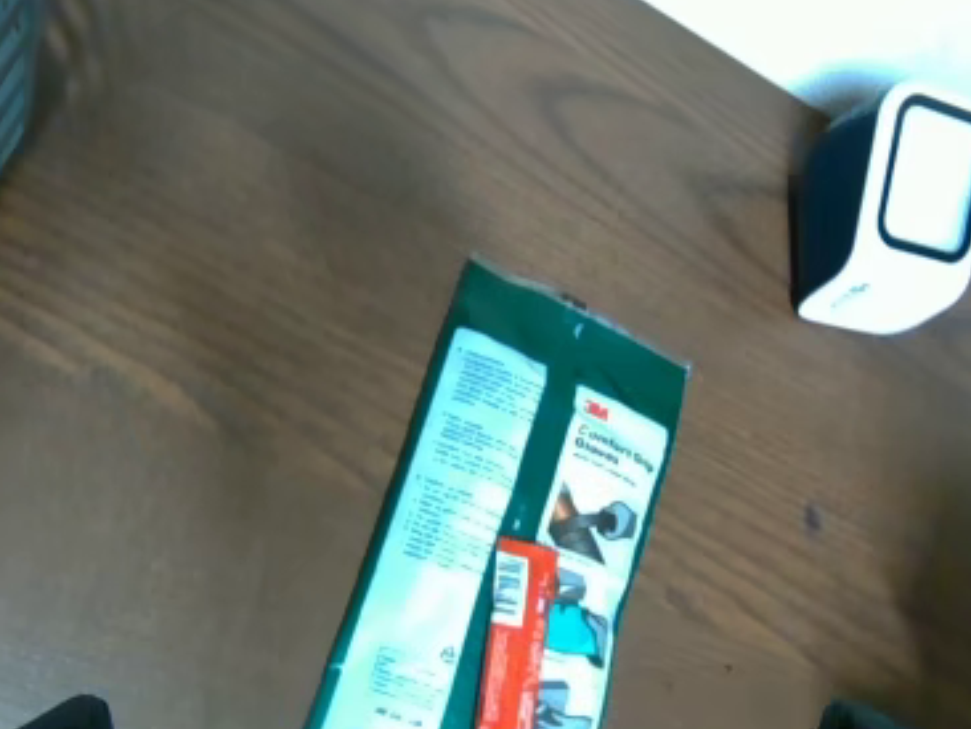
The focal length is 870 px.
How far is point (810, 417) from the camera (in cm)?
50.8
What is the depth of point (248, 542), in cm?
37.8
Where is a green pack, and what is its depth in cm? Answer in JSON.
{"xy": [545, 414], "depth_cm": 43.1}
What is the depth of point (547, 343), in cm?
44.4
